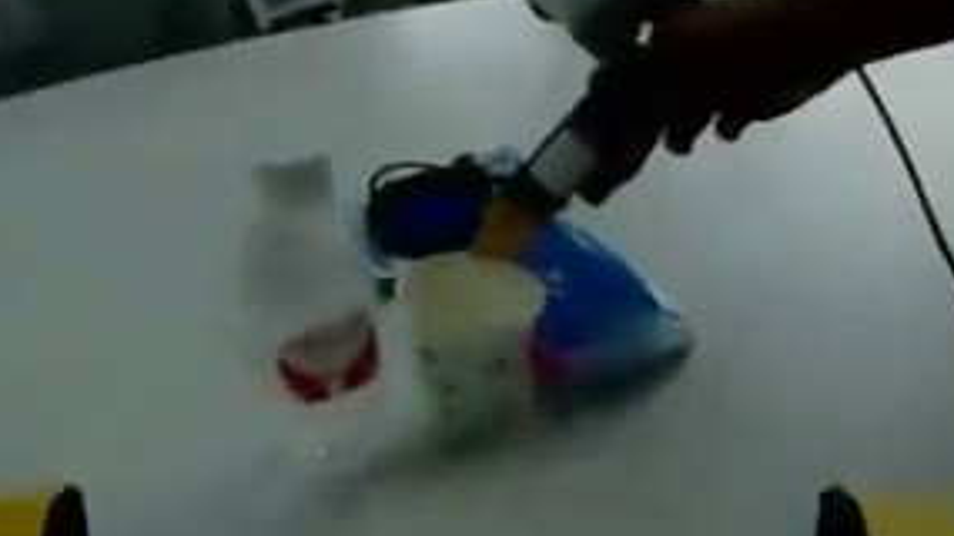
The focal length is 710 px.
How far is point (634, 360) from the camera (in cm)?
40.9
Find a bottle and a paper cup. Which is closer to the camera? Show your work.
Bottle: at (306, 269), depth ~ 29.7 cm
Paper cup: at (470, 309), depth ~ 35.0 cm
Compare the depths: 29.7 < 35.0
Closer: bottle
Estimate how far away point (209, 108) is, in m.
0.796
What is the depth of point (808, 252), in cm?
49.7
